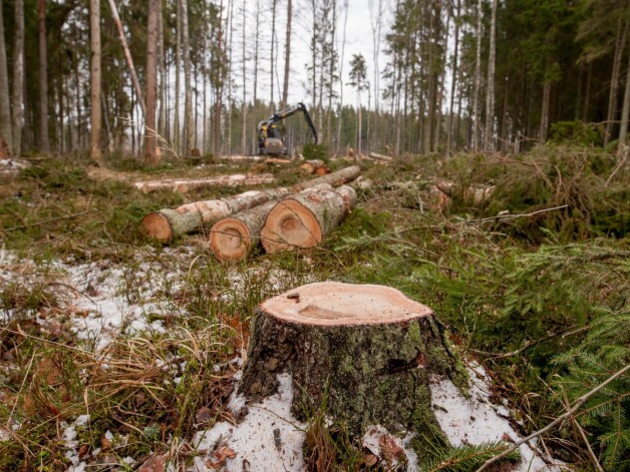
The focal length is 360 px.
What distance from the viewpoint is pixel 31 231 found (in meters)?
4.53

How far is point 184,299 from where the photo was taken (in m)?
2.78

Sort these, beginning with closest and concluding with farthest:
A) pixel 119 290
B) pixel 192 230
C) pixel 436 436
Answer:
pixel 436 436 < pixel 119 290 < pixel 192 230

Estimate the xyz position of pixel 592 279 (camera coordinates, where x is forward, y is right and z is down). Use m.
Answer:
(1.78, 1.35, 0.21)

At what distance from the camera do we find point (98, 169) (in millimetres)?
10560

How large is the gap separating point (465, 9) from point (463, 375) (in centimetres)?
2684

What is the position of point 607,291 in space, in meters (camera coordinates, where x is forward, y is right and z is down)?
(2.69, 2.16, 0.41)

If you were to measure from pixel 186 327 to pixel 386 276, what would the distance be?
1.39 m

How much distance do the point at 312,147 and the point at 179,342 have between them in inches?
414

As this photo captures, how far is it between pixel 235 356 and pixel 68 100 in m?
28.9

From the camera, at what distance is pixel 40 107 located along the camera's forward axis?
14.7 m

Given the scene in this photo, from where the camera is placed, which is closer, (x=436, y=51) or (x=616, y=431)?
(x=616, y=431)

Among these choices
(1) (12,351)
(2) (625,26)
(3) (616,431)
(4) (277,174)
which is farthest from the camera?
(2) (625,26)

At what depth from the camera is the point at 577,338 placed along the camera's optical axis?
1.89 meters

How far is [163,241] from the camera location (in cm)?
451

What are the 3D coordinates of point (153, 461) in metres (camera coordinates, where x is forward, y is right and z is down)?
(1.44, -0.64, 0.90)

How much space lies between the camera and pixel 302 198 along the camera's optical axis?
3.98 meters

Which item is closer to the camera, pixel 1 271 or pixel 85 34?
pixel 1 271

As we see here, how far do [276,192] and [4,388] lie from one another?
177 inches

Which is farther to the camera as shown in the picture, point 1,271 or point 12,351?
point 1,271

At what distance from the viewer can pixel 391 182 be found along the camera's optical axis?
7319 mm

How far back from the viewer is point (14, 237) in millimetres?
4368

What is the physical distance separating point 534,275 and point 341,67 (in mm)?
34624
